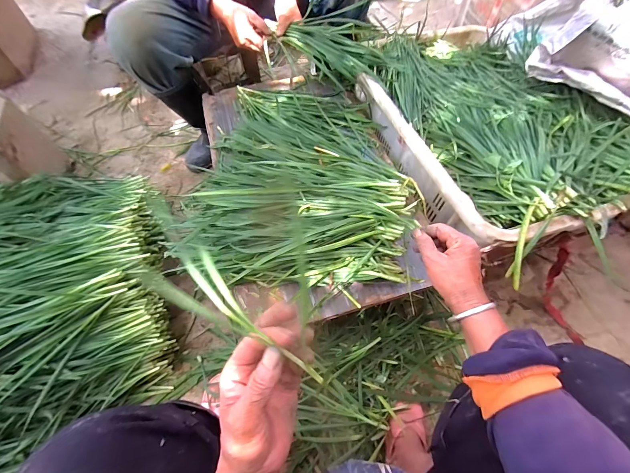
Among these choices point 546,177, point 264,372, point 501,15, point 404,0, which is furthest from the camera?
point 404,0

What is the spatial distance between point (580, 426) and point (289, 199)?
47.3 centimetres

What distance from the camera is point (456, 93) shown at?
0.711m

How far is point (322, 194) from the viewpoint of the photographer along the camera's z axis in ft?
1.695

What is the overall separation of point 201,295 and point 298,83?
690 mm

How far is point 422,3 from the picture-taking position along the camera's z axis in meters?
1.584

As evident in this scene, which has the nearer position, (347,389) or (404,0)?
(347,389)

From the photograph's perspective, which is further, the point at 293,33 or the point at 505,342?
the point at 293,33

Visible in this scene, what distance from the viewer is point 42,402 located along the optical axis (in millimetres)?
585

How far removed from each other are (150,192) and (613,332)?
1.353 meters

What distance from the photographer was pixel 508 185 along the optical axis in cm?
54.9

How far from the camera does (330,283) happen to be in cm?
51.1

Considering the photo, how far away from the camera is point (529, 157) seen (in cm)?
57.2

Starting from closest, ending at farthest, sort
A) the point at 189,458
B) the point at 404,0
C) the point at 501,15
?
1. the point at 189,458
2. the point at 501,15
3. the point at 404,0

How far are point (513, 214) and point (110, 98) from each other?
1629mm

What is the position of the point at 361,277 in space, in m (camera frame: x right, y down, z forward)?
(0.081, 0.072, 0.506)

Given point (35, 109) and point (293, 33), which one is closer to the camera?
point (293, 33)

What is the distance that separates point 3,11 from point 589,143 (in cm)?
222.4

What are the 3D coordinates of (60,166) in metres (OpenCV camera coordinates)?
(-0.910, -0.249, 1.031)

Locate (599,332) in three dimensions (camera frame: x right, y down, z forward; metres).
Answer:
(0.775, 0.262, 0.785)

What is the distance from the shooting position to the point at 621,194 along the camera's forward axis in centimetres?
54.8

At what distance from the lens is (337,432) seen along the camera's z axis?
23.41 inches

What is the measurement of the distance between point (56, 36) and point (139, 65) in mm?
1449
